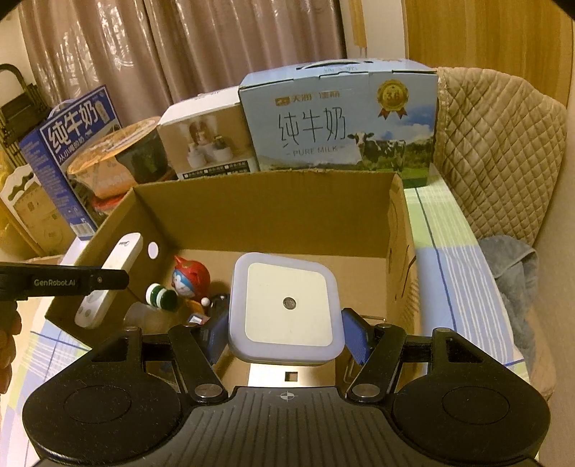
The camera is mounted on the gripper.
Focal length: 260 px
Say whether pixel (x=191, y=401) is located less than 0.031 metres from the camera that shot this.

no

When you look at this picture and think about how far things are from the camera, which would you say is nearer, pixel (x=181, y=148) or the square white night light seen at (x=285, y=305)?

the square white night light seen at (x=285, y=305)

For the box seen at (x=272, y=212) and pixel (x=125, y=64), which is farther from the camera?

pixel (x=125, y=64)

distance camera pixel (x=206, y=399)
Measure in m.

~0.053 metres

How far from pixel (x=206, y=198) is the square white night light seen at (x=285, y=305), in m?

~0.223 metres

